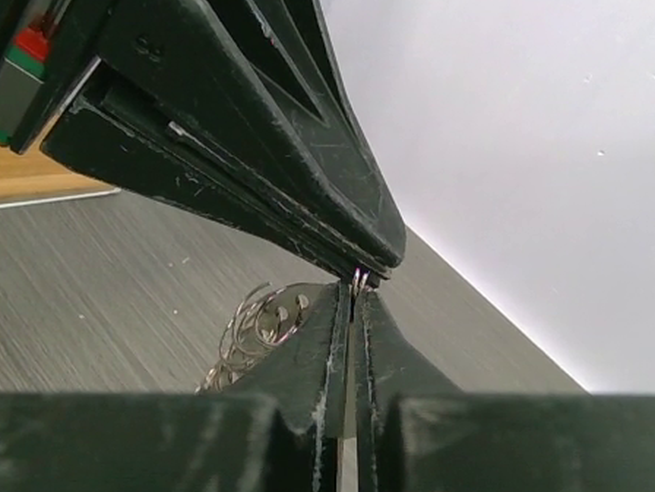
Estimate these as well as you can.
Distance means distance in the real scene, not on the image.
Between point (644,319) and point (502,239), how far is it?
~7.7 inches.

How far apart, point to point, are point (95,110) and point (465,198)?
~27.5 inches.

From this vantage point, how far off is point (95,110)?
~4.5 inches.

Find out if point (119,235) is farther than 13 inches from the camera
Yep.

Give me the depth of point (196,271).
~20.5 inches.

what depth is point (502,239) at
~29.6 inches.

